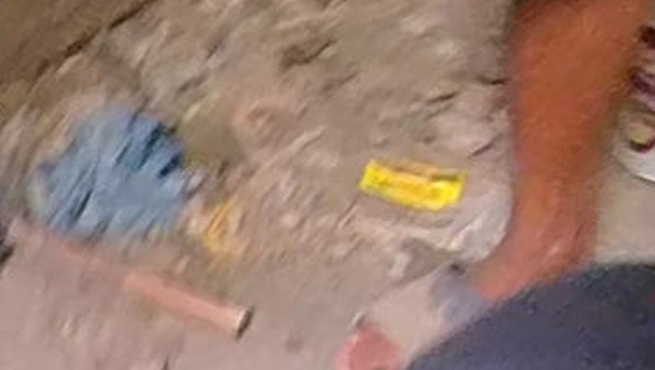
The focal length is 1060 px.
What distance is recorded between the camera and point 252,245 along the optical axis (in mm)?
1058

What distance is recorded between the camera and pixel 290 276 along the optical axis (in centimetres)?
104.3

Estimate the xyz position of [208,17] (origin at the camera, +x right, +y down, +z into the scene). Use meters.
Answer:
(-0.147, -0.205, 1.309)

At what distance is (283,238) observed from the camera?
1.070 metres

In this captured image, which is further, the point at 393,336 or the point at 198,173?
the point at 198,173

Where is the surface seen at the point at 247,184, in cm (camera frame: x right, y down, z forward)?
(-8.4, -0.1, 111.5)

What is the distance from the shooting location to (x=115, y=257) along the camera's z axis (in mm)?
996

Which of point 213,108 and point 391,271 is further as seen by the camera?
point 213,108

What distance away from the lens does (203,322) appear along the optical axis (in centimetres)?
97.4

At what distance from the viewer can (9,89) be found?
1154mm

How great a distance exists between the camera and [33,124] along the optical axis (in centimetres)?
115.0

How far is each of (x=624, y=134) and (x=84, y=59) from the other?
628mm

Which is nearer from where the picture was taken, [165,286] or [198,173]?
[165,286]

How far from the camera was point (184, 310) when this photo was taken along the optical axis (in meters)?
0.976

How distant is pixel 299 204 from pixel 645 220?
360mm

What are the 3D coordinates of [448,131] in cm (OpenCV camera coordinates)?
(13.5, -6.0, 119.7)

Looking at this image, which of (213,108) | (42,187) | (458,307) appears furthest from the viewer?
(213,108)

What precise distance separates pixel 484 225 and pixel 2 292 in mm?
470

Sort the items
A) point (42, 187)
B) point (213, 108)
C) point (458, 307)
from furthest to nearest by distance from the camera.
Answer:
1. point (213, 108)
2. point (42, 187)
3. point (458, 307)

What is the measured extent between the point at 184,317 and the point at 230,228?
0.126m

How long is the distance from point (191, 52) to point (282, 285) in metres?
0.368

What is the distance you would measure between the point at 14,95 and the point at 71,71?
11.1cm

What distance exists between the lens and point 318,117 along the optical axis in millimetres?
1194
